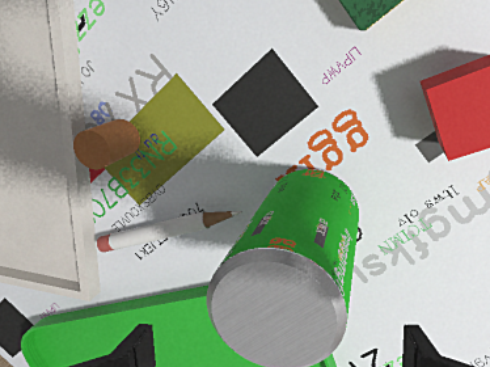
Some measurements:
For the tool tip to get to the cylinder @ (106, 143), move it 11.7 cm left, 5.8 cm up and 13.6 cm forward.
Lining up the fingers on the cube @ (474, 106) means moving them 9.7 cm right and 8.1 cm up.
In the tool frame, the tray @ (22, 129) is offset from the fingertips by 20.2 cm left, 6.5 cm up and 18.4 cm forward.
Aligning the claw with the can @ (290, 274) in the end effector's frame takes 0.3 cm right and 1.1 cm up.
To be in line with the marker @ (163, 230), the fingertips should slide 9.6 cm left.
